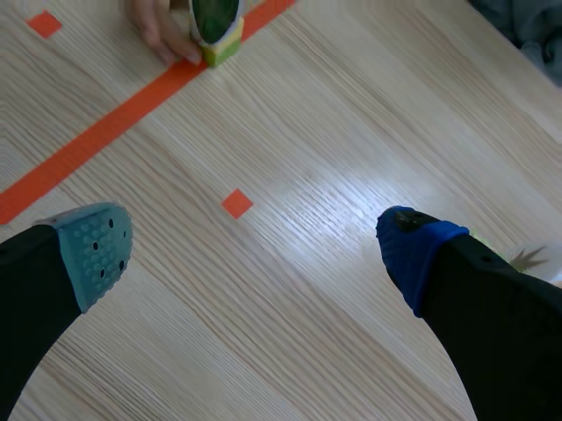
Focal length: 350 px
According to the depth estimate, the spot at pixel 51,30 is 0.28 m from the camera.
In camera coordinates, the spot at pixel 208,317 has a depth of 0.26 m.
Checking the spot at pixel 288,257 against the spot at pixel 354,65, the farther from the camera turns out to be the spot at pixel 354,65.
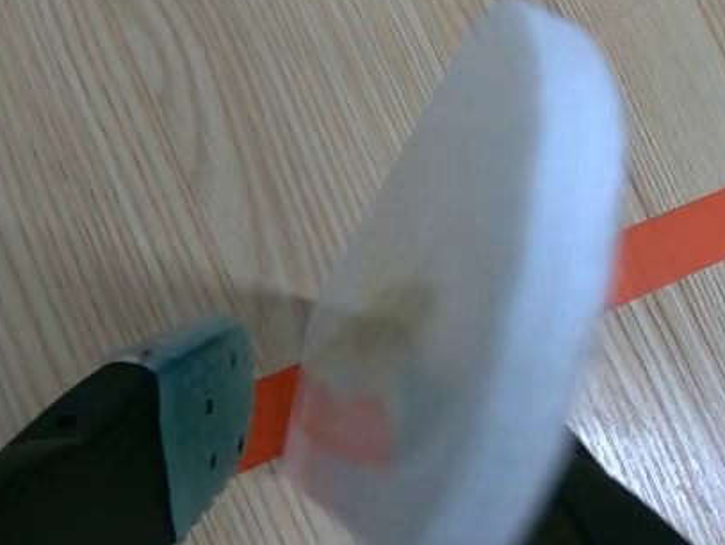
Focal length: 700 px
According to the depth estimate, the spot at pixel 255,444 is 0.18 m from the camera.
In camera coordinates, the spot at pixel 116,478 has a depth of 0.09 m.
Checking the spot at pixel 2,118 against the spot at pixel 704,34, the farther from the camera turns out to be the spot at pixel 704,34.
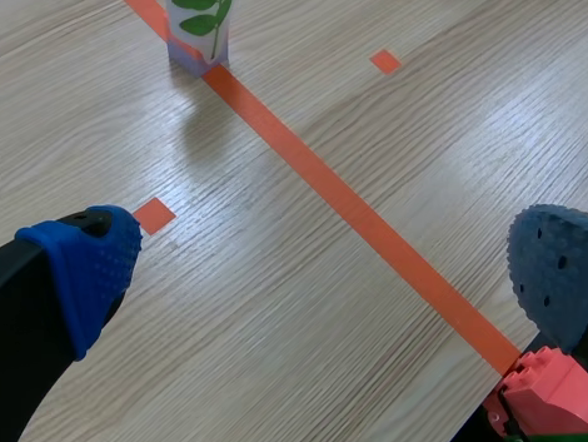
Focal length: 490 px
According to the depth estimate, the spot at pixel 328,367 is 0.27 m from the camera.
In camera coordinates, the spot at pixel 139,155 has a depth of 0.32 m.
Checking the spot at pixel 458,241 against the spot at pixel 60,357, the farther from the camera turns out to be the spot at pixel 458,241.
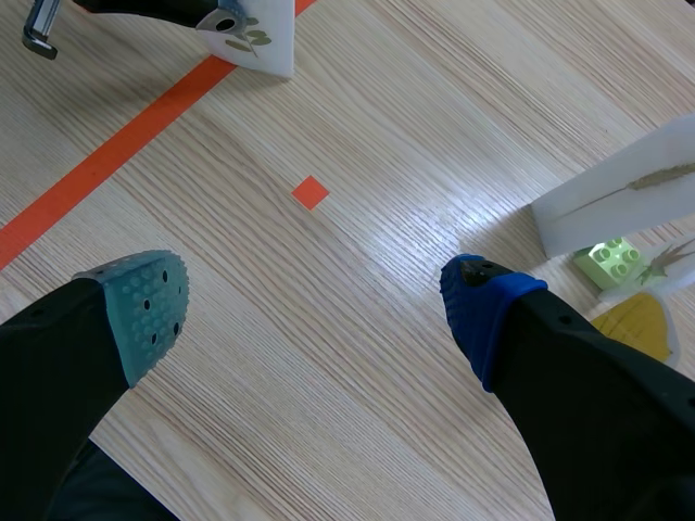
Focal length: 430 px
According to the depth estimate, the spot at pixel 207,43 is 0.31 m from the camera.
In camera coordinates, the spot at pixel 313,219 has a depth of 0.31 m.
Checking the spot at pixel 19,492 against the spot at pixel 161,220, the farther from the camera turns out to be the spot at pixel 161,220.
